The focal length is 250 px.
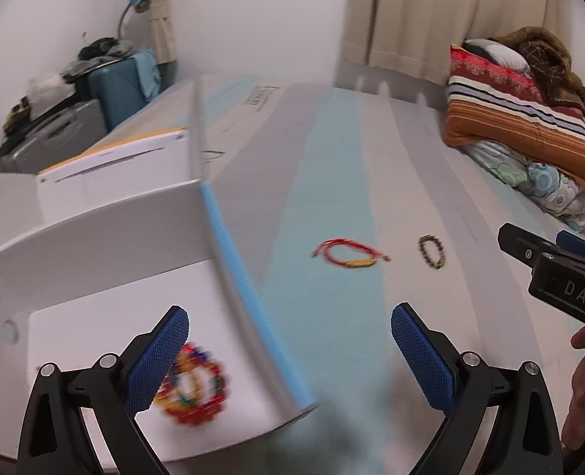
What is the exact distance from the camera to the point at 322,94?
935mm

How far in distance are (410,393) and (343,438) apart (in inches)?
3.45

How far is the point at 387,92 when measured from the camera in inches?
40.19

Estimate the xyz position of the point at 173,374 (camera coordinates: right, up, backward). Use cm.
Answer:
(-11.9, -13.8, -20.7)

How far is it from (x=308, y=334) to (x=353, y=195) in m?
0.291

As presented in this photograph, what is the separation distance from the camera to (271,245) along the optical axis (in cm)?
34.8

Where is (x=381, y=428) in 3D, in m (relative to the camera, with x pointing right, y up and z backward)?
(0.091, -0.191, -0.188)

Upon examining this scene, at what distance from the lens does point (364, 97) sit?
37.96 inches

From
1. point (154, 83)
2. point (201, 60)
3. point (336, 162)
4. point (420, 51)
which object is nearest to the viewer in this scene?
point (336, 162)

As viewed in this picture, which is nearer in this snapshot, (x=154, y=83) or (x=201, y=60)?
(x=154, y=83)

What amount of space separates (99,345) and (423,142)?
961 millimetres

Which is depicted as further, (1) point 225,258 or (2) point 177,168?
(2) point 177,168

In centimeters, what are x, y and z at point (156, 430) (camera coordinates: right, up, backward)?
(-13.1, -18.7, -16.5)

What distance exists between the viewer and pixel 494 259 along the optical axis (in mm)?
366

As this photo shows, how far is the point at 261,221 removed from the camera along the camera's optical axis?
1.260 feet

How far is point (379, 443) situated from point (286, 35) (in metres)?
1.330

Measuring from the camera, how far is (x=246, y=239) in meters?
0.354

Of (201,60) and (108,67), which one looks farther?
(201,60)

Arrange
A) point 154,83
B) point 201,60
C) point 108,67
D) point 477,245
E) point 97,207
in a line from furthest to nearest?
point 201,60 → point 154,83 → point 108,67 → point 477,245 → point 97,207

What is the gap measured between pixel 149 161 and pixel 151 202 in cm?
23.7

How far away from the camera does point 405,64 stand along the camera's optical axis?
817 millimetres

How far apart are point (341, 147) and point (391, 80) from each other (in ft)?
2.332

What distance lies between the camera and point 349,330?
0.874 feet
